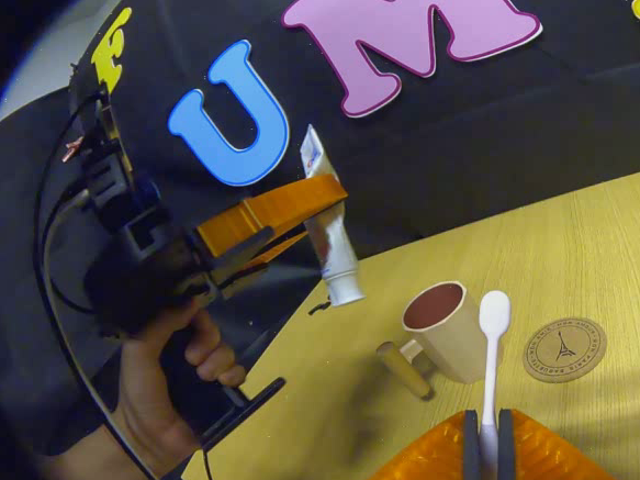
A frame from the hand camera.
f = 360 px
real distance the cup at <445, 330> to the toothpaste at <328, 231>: 15.1 cm
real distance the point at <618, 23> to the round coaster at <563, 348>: 52.6 cm
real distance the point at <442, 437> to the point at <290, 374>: 58.1 cm
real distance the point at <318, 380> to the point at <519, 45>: 66.9 cm
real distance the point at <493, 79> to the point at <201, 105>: 60.0 cm
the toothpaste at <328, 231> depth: 27.3 cm
